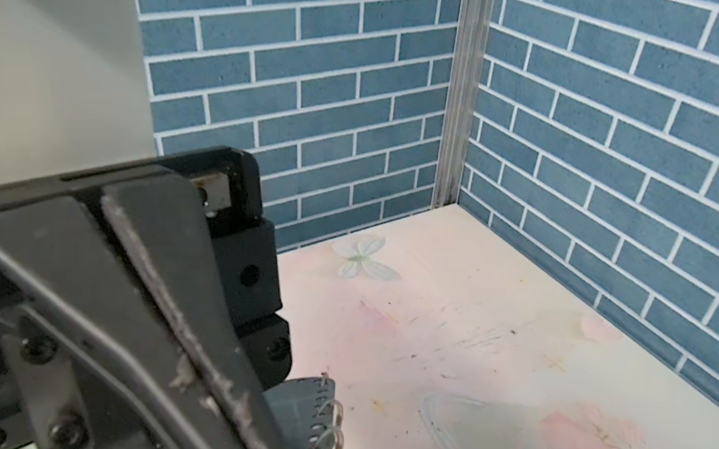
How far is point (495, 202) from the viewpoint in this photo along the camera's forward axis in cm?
85.4

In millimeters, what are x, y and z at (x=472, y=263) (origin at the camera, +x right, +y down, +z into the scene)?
(162, 58, 756)

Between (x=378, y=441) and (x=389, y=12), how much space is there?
52.2 cm

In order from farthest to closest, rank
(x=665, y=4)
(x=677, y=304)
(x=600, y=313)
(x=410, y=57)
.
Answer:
1. (x=410, y=57)
2. (x=600, y=313)
3. (x=677, y=304)
4. (x=665, y=4)

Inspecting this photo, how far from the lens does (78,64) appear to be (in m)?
0.115

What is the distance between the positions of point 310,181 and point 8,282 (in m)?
0.703

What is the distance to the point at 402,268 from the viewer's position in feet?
2.414

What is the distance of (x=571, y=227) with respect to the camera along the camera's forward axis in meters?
0.734

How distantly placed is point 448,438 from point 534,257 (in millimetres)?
375

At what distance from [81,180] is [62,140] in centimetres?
1.4

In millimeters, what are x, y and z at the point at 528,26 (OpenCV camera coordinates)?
(224, -241, 742)

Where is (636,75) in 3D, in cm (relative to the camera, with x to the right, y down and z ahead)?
(30.9, -15.1, 62.1)

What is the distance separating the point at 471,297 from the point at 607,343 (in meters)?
0.168

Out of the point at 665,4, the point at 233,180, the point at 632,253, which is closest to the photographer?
the point at 233,180

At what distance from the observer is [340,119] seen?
77.3cm

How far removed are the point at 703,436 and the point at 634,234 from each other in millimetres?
225

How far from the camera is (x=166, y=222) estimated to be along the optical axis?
106 mm

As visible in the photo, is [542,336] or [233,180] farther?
[542,336]

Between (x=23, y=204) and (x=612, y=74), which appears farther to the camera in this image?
(x=612, y=74)

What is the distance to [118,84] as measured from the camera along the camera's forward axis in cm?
12.3

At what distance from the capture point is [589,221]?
2.332 feet

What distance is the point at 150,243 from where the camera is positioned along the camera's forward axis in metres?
0.100

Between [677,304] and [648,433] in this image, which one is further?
[677,304]
